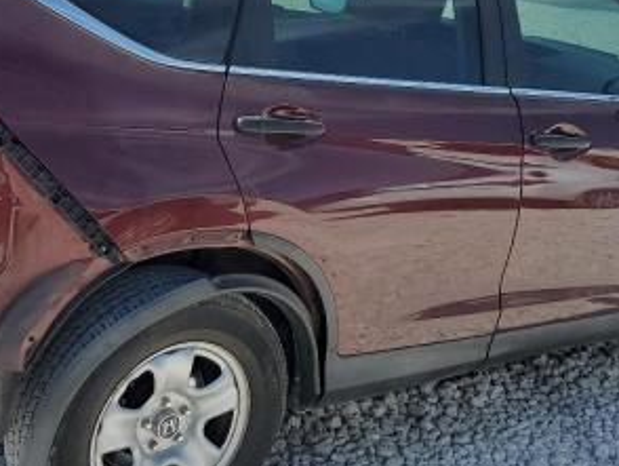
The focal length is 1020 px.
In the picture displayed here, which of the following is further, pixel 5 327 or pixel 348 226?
pixel 348 226

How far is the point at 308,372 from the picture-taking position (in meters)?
3.05

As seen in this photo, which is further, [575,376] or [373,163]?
[575,376]

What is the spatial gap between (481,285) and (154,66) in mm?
1404

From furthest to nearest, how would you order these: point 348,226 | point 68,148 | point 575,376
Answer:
point 575,376
point 348,226
point 68,148

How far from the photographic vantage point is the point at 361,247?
295 centimetres

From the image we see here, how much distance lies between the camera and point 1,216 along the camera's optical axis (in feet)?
7.42

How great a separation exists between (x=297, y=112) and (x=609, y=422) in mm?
2090

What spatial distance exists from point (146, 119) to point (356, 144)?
666 millimetres

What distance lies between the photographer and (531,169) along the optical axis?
3320 mm

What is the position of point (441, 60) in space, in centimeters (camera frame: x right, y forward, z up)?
(40, 316, 53)

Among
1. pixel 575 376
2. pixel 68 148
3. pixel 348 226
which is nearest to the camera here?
pixel 68 148

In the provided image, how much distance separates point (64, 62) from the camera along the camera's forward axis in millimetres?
2329

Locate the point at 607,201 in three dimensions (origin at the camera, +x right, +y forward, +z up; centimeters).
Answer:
(102, 361, 11)

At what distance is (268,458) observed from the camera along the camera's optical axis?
3334 millimetres

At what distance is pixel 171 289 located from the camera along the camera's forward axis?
2568 mm

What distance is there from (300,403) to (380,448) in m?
0.64

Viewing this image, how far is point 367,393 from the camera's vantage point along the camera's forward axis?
3.23 metres

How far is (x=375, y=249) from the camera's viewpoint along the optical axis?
299 centimetres

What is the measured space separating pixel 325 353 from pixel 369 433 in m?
0.77

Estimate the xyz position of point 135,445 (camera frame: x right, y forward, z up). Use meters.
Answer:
(-0.47, 2.77, -0.58)

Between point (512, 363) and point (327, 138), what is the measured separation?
161cm
